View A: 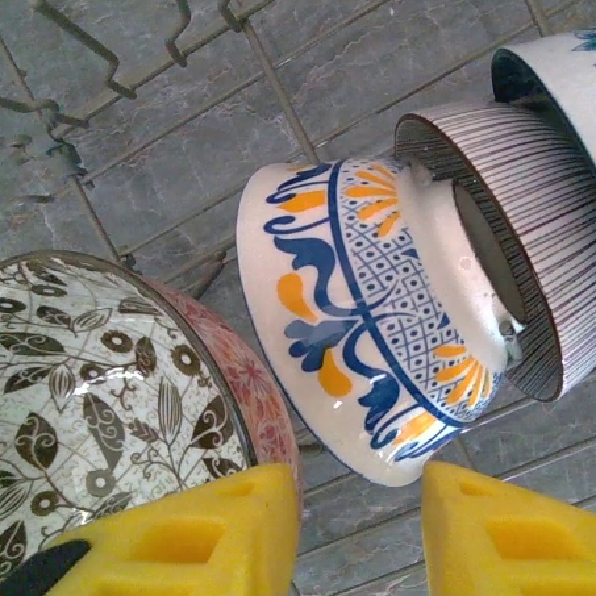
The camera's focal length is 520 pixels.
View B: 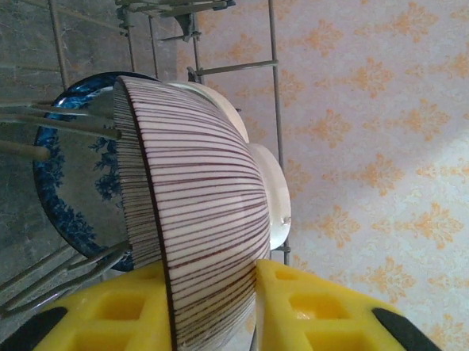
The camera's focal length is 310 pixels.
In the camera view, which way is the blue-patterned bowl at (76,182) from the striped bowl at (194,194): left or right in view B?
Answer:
left
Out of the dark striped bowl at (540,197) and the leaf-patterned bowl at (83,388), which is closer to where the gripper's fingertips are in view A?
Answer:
dark striped bowl
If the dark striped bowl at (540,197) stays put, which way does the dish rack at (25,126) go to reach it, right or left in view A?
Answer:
right
